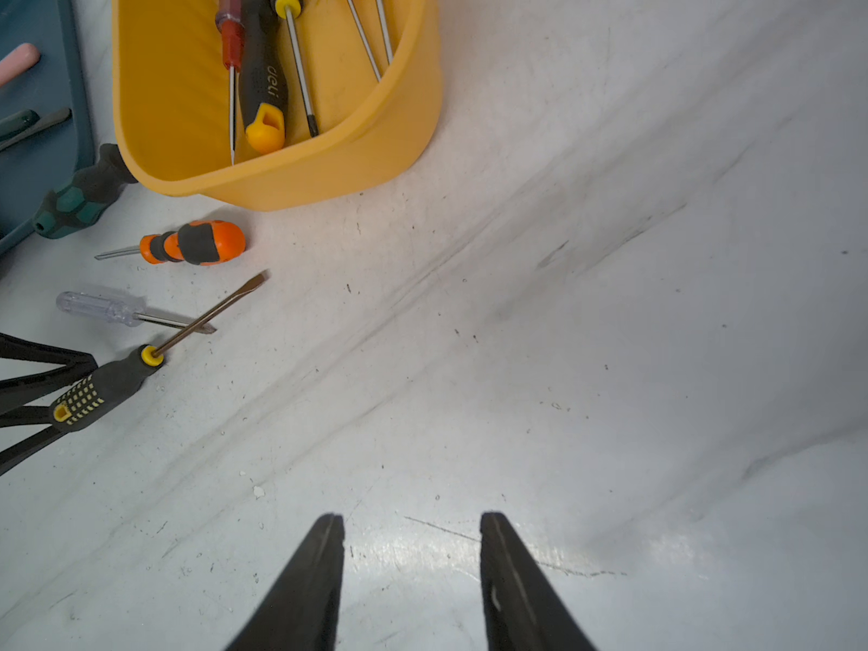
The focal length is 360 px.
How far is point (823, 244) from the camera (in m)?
0.135
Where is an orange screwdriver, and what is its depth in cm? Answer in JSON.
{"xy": [206, 242], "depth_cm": 21.3}
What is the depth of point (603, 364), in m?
0.159
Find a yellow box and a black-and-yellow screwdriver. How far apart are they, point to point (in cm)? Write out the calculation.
Yellow box: pixel (376, 120), depth ≈ 13.2 cm
Black-and-yellow screwdriver: pixel (112, 383), depth ≈ 24.3 cm
Difference in the image plane ≈ 21.4 cm
Depth difference = 24.3 - 13.2 = 11.1 cm
Distance = sqrt(difference in the image plane^2 + depth difference^2) = sqrt(21.4^2 + 11.1^2) = 24.1 cm
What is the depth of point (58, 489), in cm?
29.5
